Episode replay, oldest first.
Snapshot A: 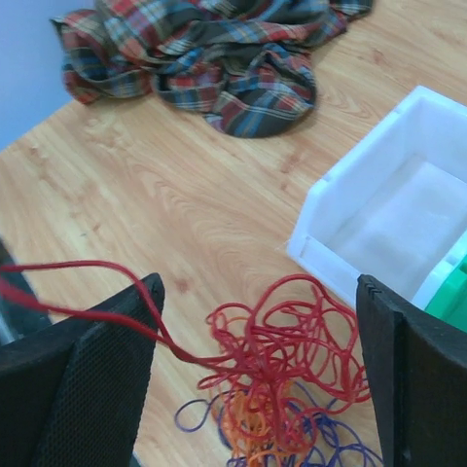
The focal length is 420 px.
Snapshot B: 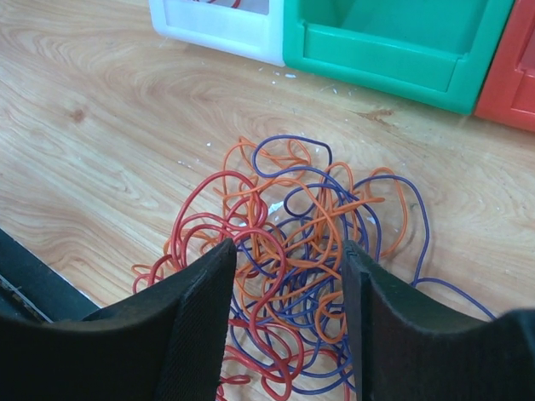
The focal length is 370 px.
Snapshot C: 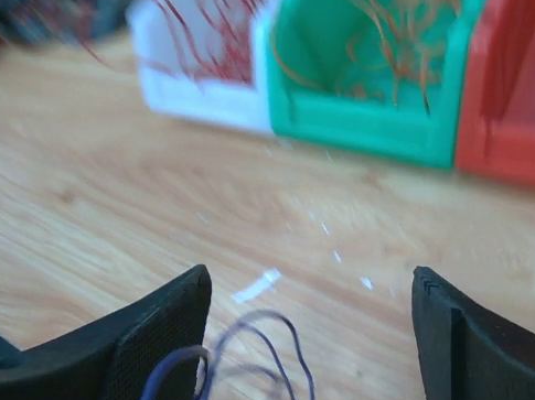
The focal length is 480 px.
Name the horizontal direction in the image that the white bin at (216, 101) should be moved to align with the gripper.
Right
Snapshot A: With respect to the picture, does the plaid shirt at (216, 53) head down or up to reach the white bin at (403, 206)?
Down
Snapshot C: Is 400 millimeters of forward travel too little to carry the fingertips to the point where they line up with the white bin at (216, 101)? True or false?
False
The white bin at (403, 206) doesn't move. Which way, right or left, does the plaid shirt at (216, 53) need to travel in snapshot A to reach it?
Right
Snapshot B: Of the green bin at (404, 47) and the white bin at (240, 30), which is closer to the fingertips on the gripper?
The green bin
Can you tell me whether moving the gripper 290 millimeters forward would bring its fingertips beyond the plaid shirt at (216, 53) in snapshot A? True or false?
False
